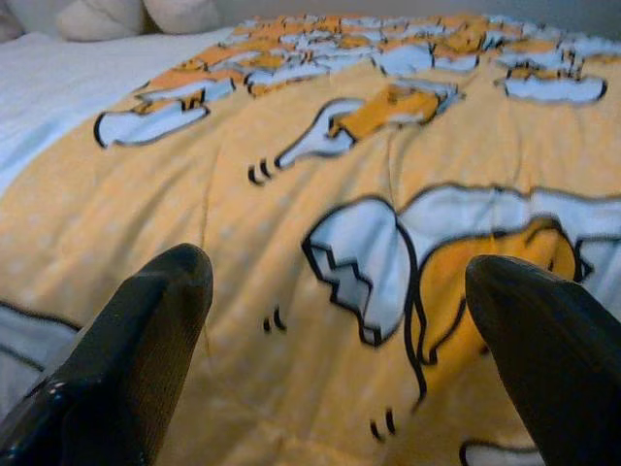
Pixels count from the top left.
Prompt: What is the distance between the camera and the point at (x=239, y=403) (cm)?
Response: The depth is 31.6 cm.

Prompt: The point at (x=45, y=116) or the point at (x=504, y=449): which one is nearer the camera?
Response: Going with the point at (x=504, y=449).

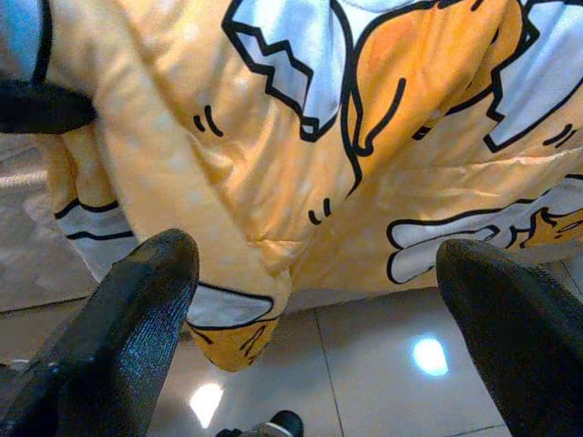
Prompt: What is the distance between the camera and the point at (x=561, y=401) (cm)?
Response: The depth is 6.2 cm.

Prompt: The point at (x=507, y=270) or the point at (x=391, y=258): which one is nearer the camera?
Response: Going with the point at (x=507, y=270).

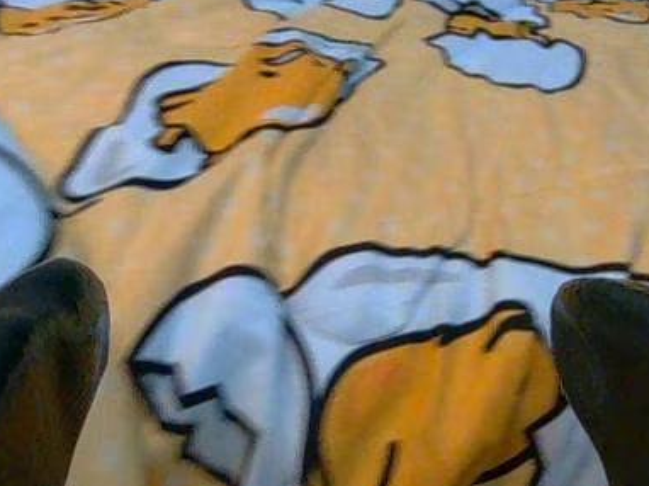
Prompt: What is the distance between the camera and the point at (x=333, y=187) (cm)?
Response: The depth is 38.3 cm.

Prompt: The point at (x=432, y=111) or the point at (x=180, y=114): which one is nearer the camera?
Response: Going with the point at (x=180, y=114).

